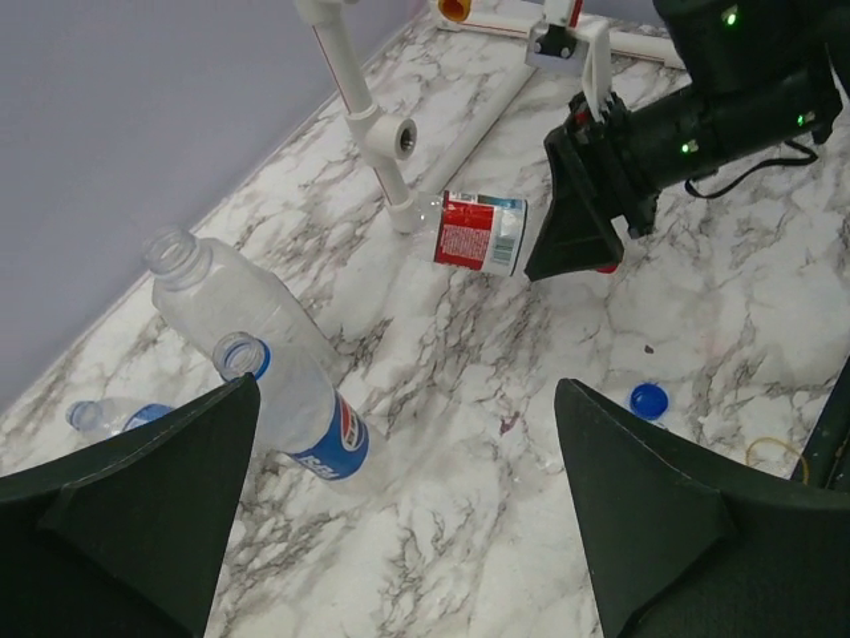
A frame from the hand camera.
- Is the gap between the fingertips and the blue cap near (647, 402) smaller than 20 centimeters? Return a boolean.
- false
- How far are the tips of the gripper jaws from the bottle near (210, 293)? Tell me briefly.
- 27.6 centimeters away.
